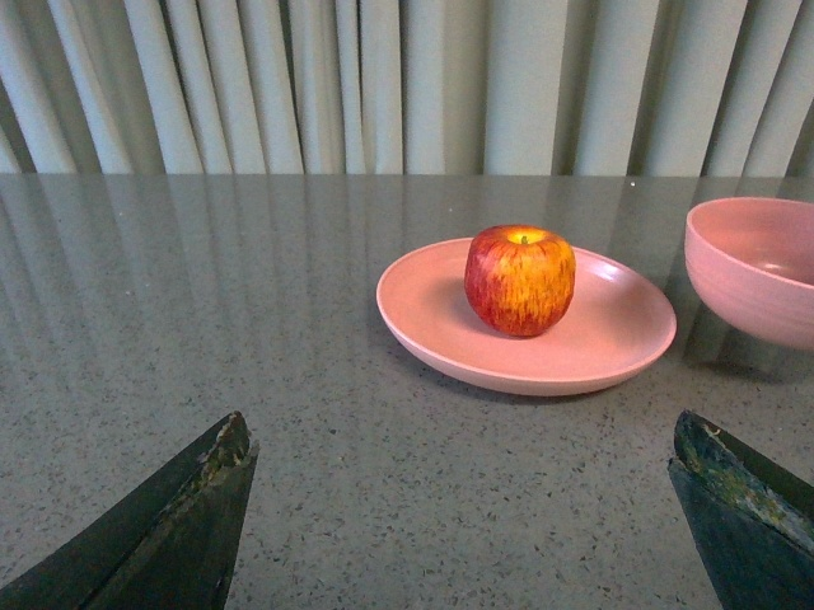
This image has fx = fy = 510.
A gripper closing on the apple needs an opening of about 68 mm.
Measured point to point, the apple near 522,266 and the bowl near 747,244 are 197 mm apart.
